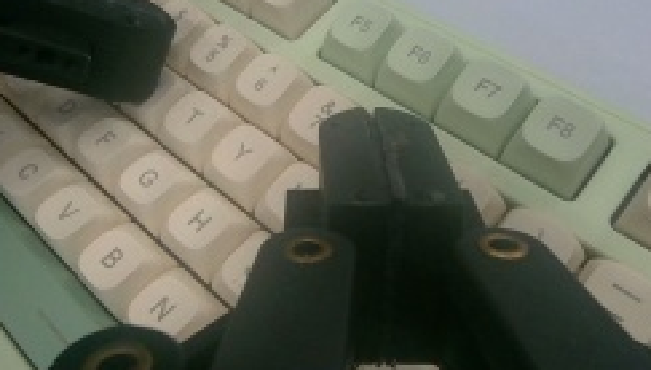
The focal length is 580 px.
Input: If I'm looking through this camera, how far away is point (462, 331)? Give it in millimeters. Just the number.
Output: 74
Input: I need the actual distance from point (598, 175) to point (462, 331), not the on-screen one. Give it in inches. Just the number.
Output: 2.9
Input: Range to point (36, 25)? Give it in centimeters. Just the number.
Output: 13.3
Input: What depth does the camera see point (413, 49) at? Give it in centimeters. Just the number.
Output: 14.4
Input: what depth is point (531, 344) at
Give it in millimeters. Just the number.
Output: 57
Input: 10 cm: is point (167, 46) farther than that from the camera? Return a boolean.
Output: True
